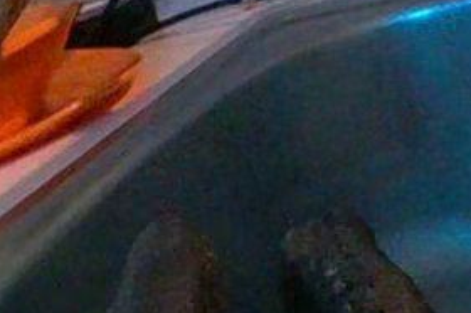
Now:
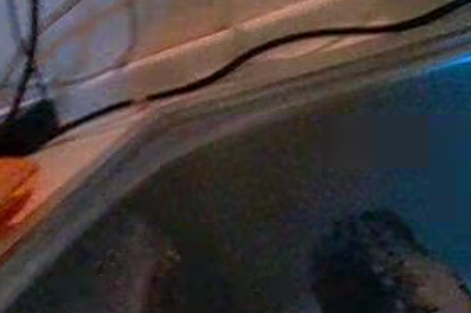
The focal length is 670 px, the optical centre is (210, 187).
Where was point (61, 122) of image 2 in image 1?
[161, 17]
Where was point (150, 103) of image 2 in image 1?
[258, 2]
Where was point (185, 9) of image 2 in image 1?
out of view
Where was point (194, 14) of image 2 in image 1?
out of view
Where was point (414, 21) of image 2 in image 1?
out of view
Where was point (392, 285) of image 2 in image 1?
on the gripper
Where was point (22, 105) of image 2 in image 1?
out of view
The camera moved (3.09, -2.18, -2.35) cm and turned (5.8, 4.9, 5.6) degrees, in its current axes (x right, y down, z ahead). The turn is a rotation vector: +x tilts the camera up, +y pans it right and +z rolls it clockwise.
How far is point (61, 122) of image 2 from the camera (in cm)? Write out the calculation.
Match in image 1: (161, 17)
Lens distortion: small
Corrected for the turn = (161, 17) rotated by (-5.8, -4.9, -5.6) degrees = (91, 94)
Shift in x = 91 − 61 = 30 px
Pixels from centre = 91 − 210 = -119 px
Depth = (focal length × move right − pixels from centre × move ahead) / shift = (670 × 3.09 − (-119) × (-2.35)) / 30 = (2070.3 − 279.65) / 30 = 1790.65 / 30 = 59.7 cm
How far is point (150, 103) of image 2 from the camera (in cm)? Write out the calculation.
Match in image 1: (258, 2)
Lens distortion: small
Corrected for the turn = (258, 2) rotated by (-5.8, -4.9, -5.6) degrees = (186, 72)
Shift in x = 186 − 150 = 36 px
Pixels from centre = 186 − 210 = -24 px
Depth = (focal length × move right − pixels from centre × move ahead) / shift = (670 × 3.09 − (-24) × (-2.35)) / 36 = (2070.3 − 56.4) / 36 = 2013.9 / 36 = 55.9 cm
